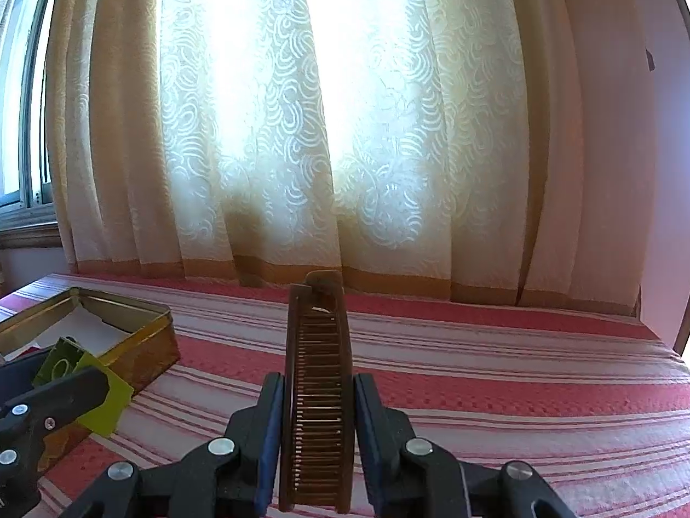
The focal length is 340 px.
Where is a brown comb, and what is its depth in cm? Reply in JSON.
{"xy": [319, 393], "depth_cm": 11.3}
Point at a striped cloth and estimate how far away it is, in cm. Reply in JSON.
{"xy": [584, 396], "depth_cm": 23.4}
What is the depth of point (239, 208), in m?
0.48
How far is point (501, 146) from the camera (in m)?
0.35
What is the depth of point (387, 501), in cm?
6.5
